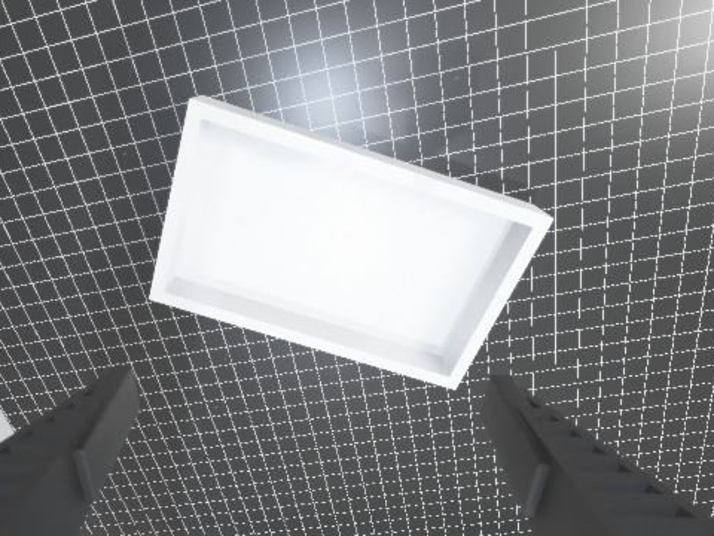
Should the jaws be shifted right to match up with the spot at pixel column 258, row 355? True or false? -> False.
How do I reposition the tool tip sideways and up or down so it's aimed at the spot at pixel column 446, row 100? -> 3 inches right; 3 inches up.
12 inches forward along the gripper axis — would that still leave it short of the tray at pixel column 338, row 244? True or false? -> False.
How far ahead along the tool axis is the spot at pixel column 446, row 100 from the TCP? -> Approx. 5 inches.
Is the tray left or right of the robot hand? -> Right.
